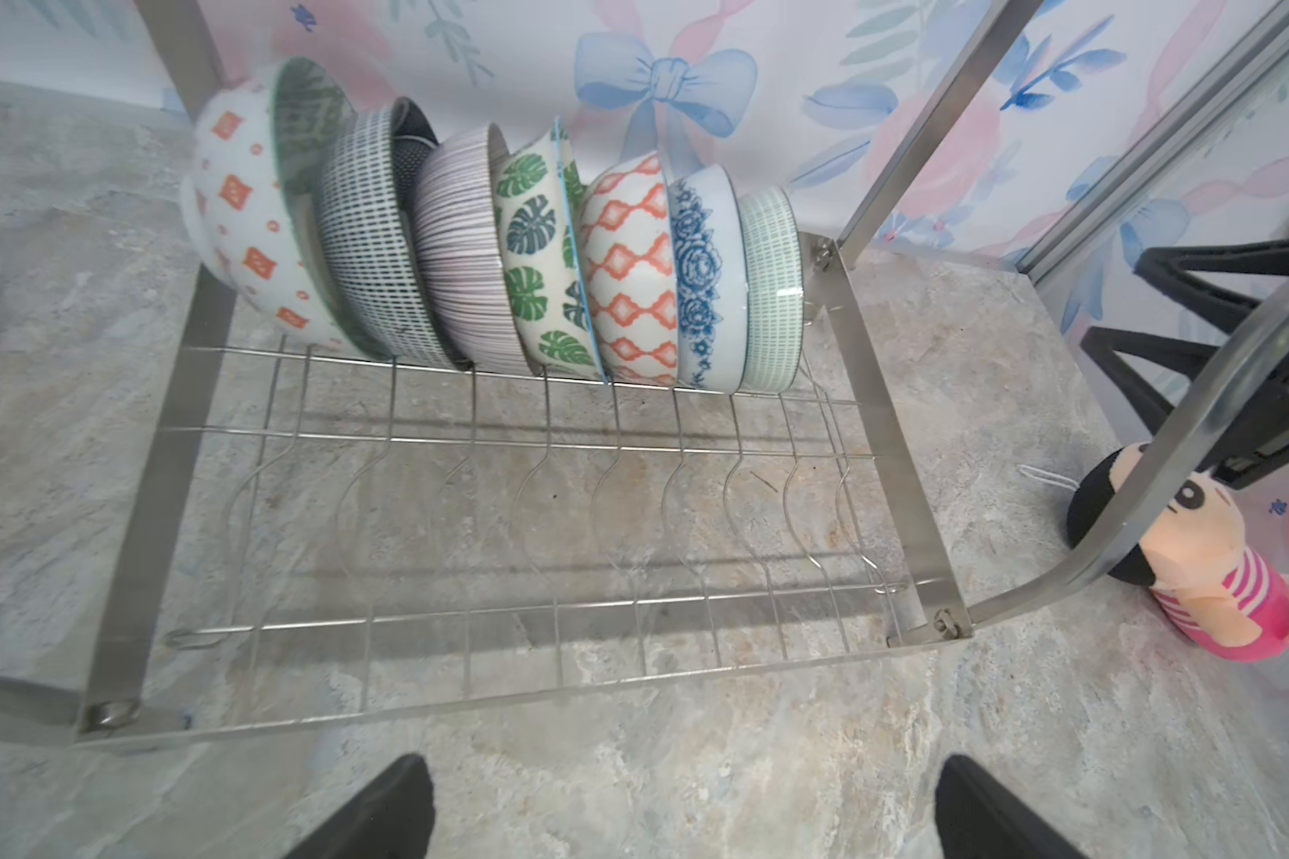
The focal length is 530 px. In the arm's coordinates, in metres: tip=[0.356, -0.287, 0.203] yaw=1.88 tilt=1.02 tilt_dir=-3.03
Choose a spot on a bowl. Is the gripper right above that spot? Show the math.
Bowl: pixel (704, 209)
Spot straight below the gripper: (559, 800)
Error right in the image ≈ 0.026 m
Error up in the image ≈ 0.234 m
Image right, in the arm's axes = (cos(yaw), sin(yaw)) = (cos(1.88), sin(1.88)) = (-0.304, 0.953)
Image up, in the arm's axes = (-sin(yaw), cos(yaw)) = (-0.953, -0.304)
Move = error right × image right + error up × image up = 0.026 × (-0.304, 0.953) + 0.234 × (-0.953, -0.304) = (-0.231, -0.046) m
New position = tip + move = (0.356, -0.287) + (-0.231, -0.046) = (0.125, -0.333) m
Length of the move = √((-0.231)² + (-0.046)²) = 0.236 m
Lined up (within 0.02 m)? 0.236 ≥ 0.02, so no
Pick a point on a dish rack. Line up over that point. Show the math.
Dish rack: pixel (407, 538)
Spot straight below the gripper: (559, 800)
Error right in the image ≈ -0.091 m
Error up in the image ≈ 0.112 m
Image right, in the arm's axes = (cos(yaw), sin(yaw)) = (cos(1.88), sin(1.88)) = (-0.304, 0.953)
Image up, in the arm's axes = (-sin(yaw), cos(yaw)) = (-0.953, -0.304)
Move = error right × image right + error up × image up = -0.091 × (-0.304, 0.953) + 0.112 × (-0.953, -0.304) = (-0.079, -0.121) m
New position = tip + move = (0.356, -0.287) + (-0.079, -0.121) = (0.277, -0.408) m
Length of the move = √((-0.079)² + (-0.121)²) = 0.145 m
Already lined up (within 0.02 m)? 0.145 ≥ 0.02, so no
